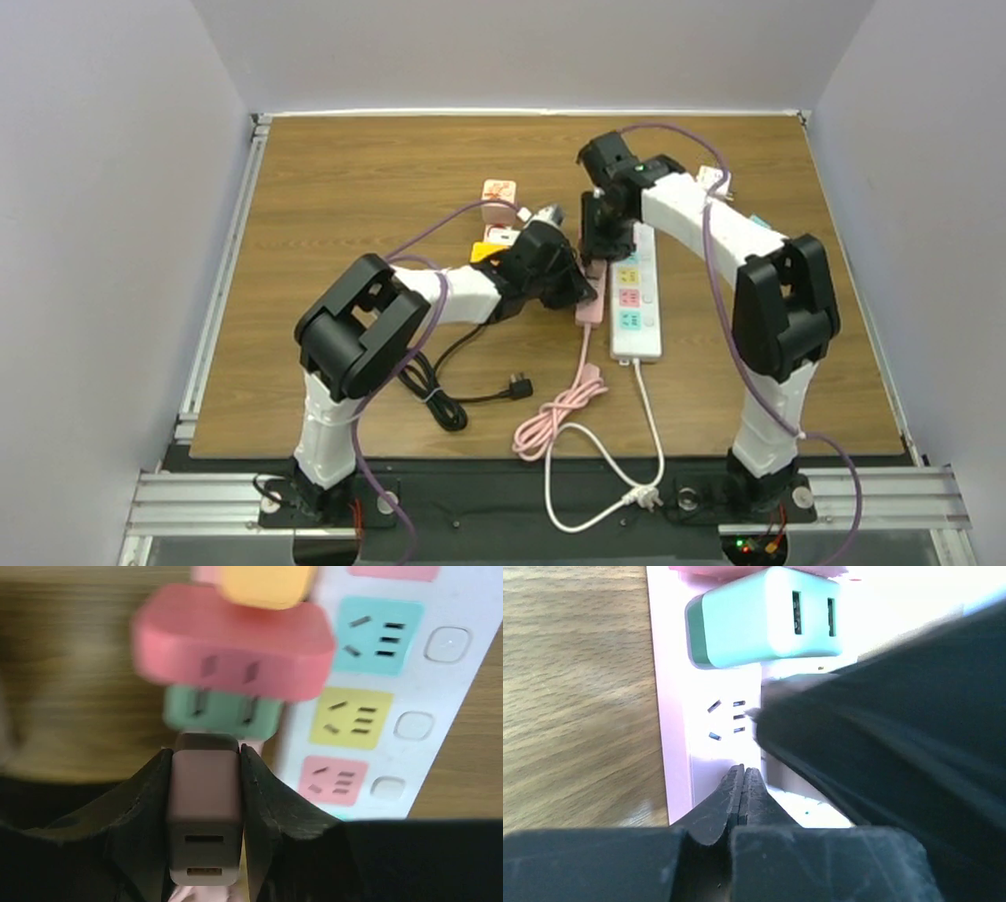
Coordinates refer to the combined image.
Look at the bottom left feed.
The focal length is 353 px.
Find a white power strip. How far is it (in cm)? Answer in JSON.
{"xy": [396, 627], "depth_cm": 14.0}
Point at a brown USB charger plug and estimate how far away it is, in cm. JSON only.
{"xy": [206, 815], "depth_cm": 10.7}
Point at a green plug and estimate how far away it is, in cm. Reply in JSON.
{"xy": [218, 712], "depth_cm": 12.5}
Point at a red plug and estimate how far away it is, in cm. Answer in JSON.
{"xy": [231, 641], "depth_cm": 10.0}
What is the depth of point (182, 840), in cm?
11.0
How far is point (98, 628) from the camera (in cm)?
19.2
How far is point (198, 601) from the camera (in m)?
0.116
